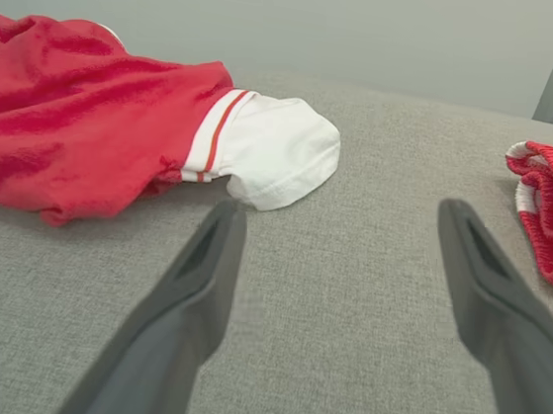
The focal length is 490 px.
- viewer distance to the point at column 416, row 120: 0.436m.
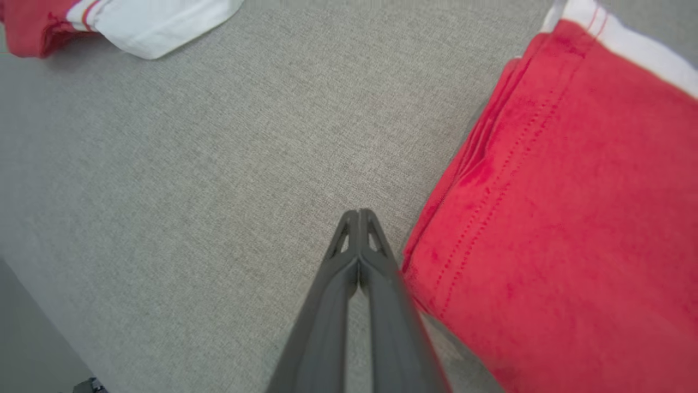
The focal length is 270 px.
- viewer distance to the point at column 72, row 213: 0.184m.
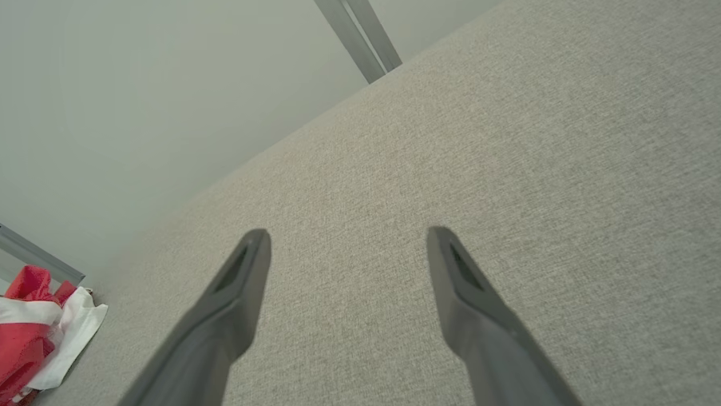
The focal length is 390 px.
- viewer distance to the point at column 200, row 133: 0.825m.
